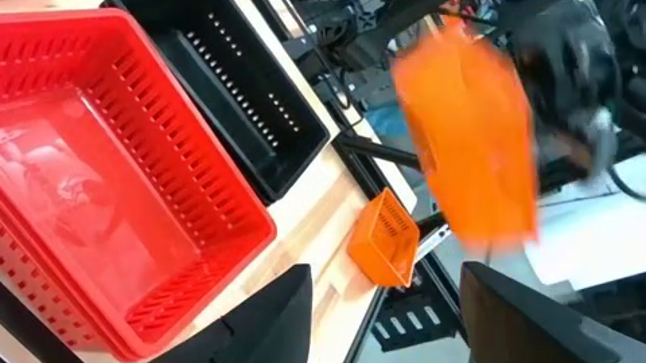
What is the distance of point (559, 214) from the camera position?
4826 mm

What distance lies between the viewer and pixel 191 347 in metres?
0.064

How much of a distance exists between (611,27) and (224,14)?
0.345 meters

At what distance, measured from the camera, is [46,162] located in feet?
0.775

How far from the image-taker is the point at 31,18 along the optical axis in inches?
8.03

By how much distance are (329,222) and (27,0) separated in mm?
458

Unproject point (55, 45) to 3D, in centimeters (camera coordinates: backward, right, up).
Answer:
(-22.6, -13.2, 6.7)

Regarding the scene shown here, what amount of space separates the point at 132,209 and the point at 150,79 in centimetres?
7.6

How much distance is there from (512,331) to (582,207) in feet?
17.648

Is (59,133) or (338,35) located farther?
(338,35)

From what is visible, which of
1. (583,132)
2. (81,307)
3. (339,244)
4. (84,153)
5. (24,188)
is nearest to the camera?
(81,307)

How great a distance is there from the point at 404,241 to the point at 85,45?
25.45 inches

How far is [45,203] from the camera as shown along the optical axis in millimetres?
227

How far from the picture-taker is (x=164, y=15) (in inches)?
13.08

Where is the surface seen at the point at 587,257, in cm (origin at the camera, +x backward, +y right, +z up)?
(-450.1, 286.2, -82.1)

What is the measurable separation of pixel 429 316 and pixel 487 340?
849mm

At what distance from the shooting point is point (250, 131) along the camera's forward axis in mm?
381

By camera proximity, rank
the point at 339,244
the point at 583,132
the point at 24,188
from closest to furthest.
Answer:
the point at 24,188, the point at 583,132, the point at 339,244

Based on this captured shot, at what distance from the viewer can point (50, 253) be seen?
173mm

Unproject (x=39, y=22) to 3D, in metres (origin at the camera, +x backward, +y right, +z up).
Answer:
(-0.207, -0.128, 0.072)

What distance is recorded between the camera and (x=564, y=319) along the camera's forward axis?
0.070 m

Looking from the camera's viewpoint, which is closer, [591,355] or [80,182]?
[591,355]

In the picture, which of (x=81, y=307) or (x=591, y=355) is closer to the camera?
(x=591, y=355)
